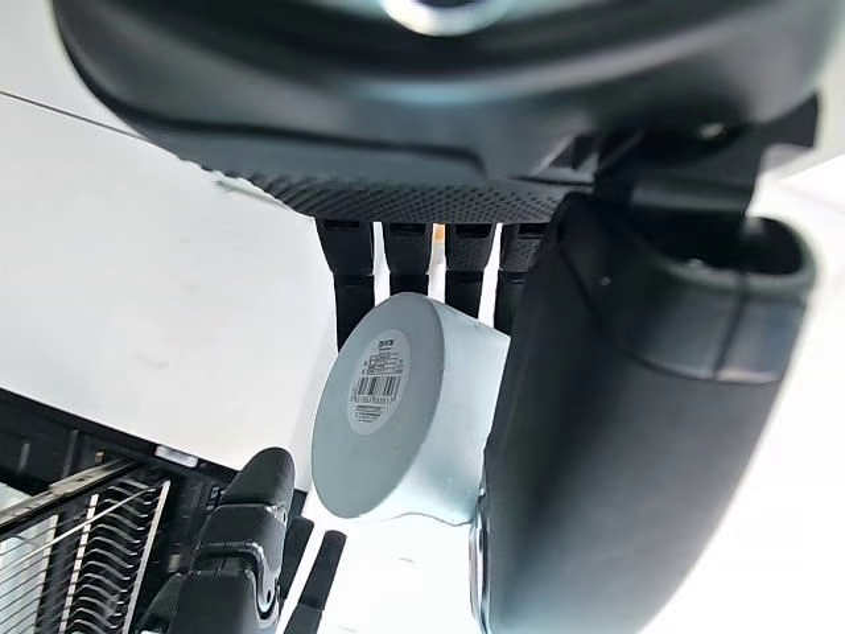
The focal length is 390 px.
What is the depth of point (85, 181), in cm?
55.2
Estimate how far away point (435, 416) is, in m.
0.097
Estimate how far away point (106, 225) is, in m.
0.557
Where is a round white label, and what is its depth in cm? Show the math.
Location: (379, 377)
Edges: (361, 434), (396, 330)
Size in the image = √((396 - 361)² + (434 - 330)²) = 110 px
True size ≈ 3.3 cm
Depth = focal length · true size / size in the image = 390 · 3.3 / 110 = 11.7 cm
